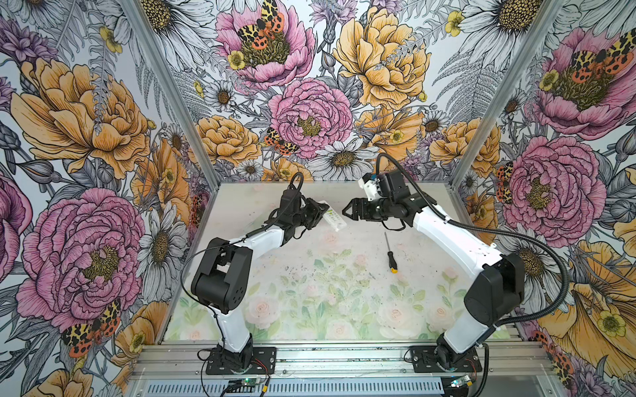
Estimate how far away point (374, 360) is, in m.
0.769
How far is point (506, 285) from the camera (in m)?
0.499
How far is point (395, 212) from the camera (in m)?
0.628
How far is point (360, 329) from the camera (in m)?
0.820
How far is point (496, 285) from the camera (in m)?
0.444
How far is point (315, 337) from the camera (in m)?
0.798
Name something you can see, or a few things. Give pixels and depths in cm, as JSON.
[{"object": "black yellow screwdriver", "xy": [393, 266], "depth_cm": 94.0}, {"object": "aluminium front rail", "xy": [291, 361], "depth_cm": 76.7}]
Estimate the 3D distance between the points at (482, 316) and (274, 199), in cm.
90.3
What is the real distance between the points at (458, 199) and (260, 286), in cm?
100.3
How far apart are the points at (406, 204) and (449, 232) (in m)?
0.112
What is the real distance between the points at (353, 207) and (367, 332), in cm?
41.3
